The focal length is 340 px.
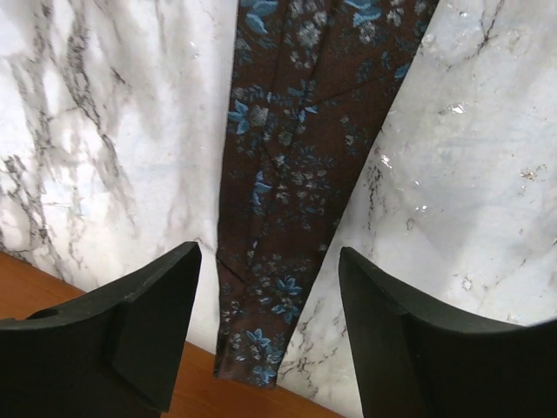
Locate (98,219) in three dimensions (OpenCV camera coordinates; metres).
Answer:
(-0.100, 0.004, 0.186)

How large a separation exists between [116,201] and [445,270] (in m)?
0.169

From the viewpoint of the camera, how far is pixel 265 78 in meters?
0.130

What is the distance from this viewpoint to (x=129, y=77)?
145mm

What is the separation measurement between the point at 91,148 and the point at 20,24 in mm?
56

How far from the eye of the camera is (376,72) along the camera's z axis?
119mm

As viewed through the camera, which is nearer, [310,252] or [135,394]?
[135,394]

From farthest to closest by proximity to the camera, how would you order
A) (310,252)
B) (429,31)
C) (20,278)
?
(20,278)
(310,252)
(429,31)

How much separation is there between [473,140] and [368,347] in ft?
0.295

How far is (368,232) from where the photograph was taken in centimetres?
16.0

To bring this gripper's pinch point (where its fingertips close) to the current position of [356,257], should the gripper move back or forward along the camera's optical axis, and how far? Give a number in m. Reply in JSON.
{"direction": "back", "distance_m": 0.025}

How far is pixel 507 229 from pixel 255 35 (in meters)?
0.131

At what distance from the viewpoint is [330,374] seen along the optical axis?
0.211m

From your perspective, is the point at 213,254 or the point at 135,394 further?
the point at 213,254

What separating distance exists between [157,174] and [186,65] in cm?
5.4

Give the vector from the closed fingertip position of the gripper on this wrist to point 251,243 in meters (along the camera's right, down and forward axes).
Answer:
(-0.008, -0.004, 0.013)

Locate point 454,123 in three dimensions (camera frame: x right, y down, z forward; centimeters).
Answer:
(6.7, -3.5, 13.0)

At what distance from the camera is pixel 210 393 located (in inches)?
7.93

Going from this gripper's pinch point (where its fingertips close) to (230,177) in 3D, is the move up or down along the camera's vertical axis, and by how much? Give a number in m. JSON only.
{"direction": "up", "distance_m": 0.035}

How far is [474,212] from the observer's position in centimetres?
14.5

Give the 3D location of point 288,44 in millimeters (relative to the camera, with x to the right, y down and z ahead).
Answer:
(3, -61, 123)

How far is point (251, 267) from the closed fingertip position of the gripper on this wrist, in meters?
0.013

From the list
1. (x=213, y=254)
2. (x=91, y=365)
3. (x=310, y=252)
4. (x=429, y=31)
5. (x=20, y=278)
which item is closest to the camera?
(x=91, y=365)

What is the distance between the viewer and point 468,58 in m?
0.119

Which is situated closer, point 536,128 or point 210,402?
point 536,128

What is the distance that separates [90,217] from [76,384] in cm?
14.2

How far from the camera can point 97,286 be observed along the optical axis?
21.2cm
